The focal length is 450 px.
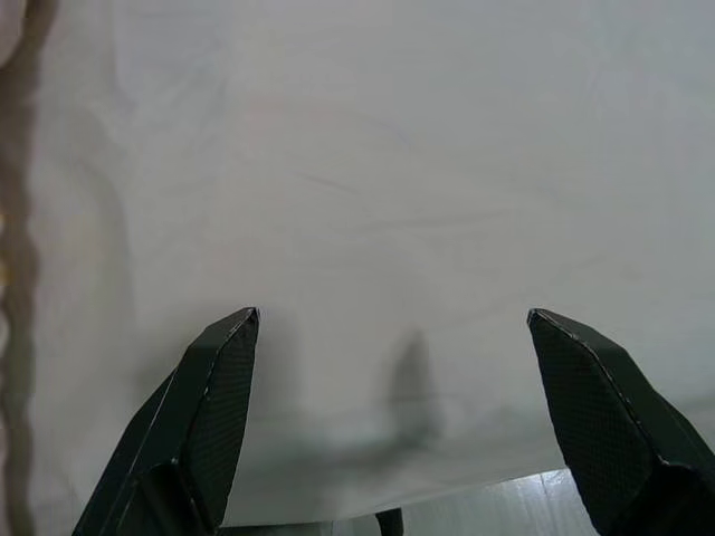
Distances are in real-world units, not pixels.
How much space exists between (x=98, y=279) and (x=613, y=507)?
19.3 centimetres

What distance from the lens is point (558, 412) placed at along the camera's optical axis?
97 millimetres

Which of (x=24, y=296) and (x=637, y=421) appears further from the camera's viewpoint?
(x=24, y=296)

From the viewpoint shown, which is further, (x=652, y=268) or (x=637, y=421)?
(x=652, y=268)

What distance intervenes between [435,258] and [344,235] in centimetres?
4.3

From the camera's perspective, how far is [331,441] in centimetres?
18.2

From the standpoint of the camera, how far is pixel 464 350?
0.632 feet

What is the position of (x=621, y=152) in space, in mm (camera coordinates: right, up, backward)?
(133, 56, -226)

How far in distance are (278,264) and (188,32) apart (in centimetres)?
13.9

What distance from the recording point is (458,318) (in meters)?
0.196

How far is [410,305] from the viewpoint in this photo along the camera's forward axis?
19.8 centimetres

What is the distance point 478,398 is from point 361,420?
5.0cm

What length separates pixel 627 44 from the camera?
25.0cm

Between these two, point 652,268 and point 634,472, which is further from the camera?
point 652,268

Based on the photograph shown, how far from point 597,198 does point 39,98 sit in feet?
0.887

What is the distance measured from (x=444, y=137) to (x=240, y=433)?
0.183 metres

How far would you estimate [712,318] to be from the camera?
7.86 inches

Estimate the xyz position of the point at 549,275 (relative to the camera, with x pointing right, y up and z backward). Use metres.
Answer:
(0.086, -0.005, -0.202)

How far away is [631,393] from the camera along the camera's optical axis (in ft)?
0.245

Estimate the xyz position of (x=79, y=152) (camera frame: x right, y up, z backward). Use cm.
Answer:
(-12.9, 5.1, -20.9)

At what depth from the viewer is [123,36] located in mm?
232
